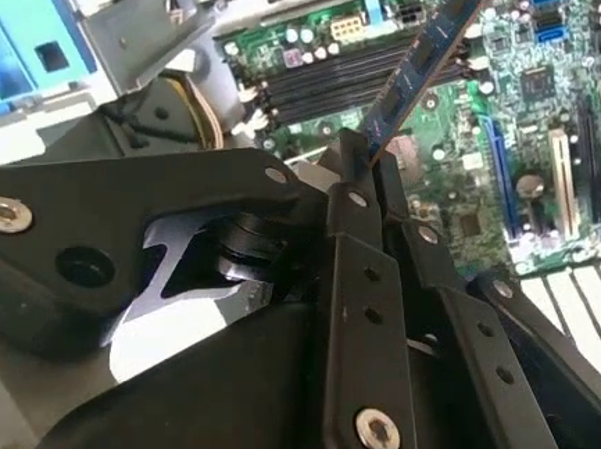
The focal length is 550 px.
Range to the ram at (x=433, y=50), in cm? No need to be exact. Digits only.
14
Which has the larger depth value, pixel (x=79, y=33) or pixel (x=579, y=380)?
pixel (x=79, y=33)
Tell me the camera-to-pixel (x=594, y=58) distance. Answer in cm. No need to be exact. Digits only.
34
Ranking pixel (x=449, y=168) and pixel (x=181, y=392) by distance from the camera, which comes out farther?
pixel (x=449, y=168)
